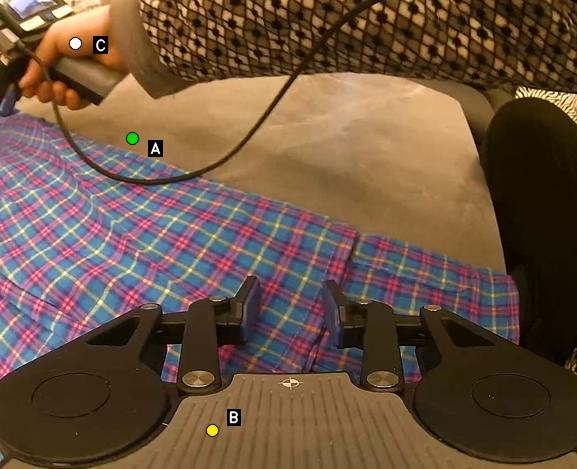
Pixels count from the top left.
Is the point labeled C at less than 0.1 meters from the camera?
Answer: no
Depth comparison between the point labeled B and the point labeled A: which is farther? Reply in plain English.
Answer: Ranking the point labeled B and the point labeled A by depth, the farther comes out as the point labeled A.
